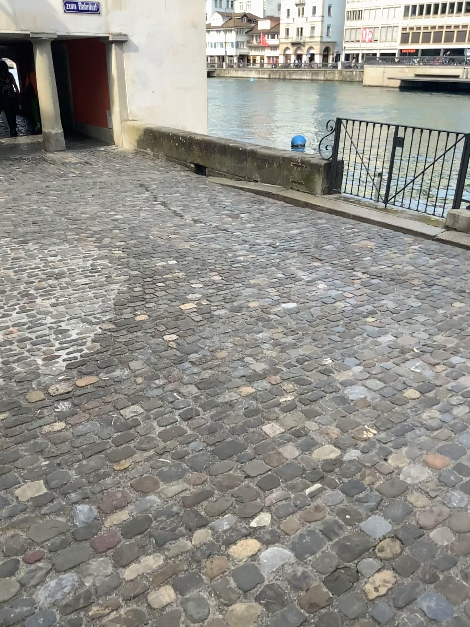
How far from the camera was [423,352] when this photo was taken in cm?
319

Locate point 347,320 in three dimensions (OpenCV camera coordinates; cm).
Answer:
(79, 10, 363)

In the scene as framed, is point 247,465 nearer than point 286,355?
Yes

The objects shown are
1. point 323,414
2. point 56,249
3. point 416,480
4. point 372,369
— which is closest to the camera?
point 416,480

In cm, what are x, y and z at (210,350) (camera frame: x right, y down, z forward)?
(-14, 27, 317)

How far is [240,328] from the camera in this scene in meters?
3.48

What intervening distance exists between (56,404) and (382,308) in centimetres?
238

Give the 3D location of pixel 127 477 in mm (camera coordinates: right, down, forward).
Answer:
(-440, 705, 2143)

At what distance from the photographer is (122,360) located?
303cm

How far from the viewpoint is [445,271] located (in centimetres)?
470

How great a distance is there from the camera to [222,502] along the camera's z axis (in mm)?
2027

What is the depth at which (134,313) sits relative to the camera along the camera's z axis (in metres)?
3.64

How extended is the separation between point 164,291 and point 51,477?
2.09m

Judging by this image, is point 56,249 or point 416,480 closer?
point 416,480

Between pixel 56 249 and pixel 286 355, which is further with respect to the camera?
pixel 56 249

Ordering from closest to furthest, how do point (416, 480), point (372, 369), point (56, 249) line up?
1. point (416, 480)
2. point (372, 369)
3. point (56, 249)

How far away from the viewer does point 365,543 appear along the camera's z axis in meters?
1.84

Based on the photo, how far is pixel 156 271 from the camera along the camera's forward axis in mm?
4441

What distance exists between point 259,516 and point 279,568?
0.80 feet

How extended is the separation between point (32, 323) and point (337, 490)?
2.32m

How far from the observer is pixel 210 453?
2299 millimetres

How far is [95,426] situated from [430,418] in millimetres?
1624

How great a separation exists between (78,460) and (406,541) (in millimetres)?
1349
